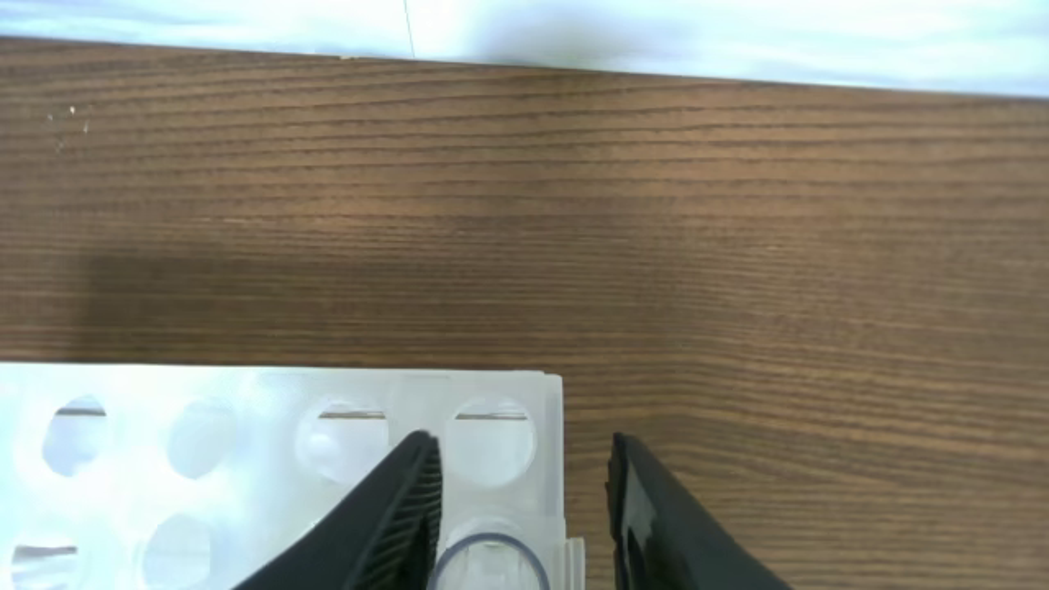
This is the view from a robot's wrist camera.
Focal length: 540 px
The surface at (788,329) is 0.0 inches above the table.
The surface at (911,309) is 0.0 inches above the table.
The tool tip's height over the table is 4.2 inches.
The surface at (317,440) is 3.6 inches above the table.
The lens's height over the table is 8.2 inches.
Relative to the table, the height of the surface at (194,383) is 3.6 inches.
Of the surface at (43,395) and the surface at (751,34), the surface at (751,34) is lower.
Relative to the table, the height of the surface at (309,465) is 3.6 inches.
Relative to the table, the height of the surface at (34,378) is 3.7 inches.
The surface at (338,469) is 3.6 inches above the table.
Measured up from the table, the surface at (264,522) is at 3.6 inches.
